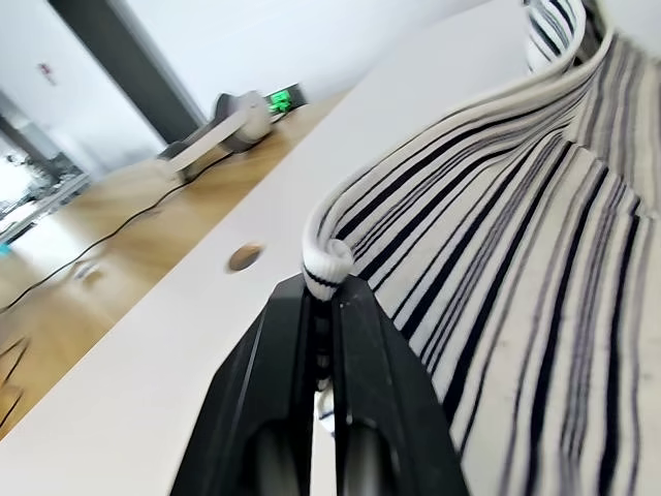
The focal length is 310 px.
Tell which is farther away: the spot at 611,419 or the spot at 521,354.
The spot at 521,354

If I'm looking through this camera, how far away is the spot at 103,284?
~18.6 inches

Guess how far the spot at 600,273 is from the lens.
~5.9 inches

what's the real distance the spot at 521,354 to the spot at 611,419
~1.4 inches

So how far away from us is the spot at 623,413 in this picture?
~4.4 inches

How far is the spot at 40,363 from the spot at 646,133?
~24.0 inches

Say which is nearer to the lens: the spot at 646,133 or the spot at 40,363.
The spot at 646,133

